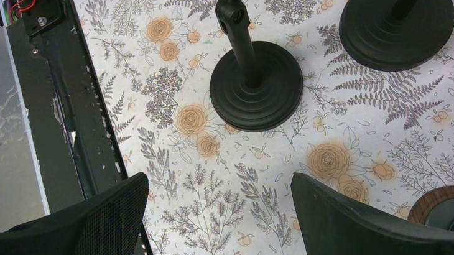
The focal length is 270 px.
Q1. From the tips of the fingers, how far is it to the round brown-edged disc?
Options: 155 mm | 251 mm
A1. 251 mm

